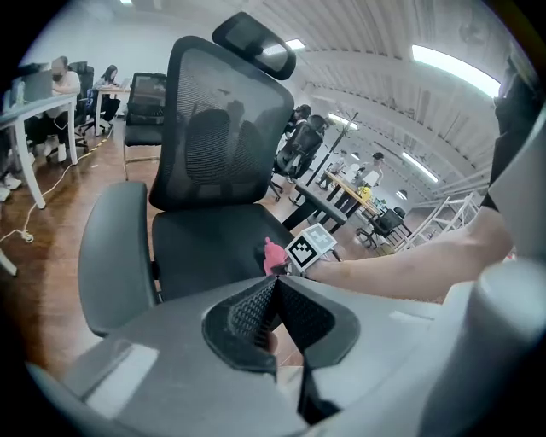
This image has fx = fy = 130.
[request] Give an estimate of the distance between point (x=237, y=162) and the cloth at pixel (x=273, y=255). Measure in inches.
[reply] 13.8
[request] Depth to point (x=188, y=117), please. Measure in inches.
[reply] 10.5
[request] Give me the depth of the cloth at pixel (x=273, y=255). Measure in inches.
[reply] 15.1
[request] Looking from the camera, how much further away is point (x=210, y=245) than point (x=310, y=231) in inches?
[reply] 3.2
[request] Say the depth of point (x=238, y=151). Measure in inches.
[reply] 16.8
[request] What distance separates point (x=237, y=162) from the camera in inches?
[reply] 17.6
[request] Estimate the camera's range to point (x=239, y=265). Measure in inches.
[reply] 13.9
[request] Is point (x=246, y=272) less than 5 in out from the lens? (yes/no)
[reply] No.
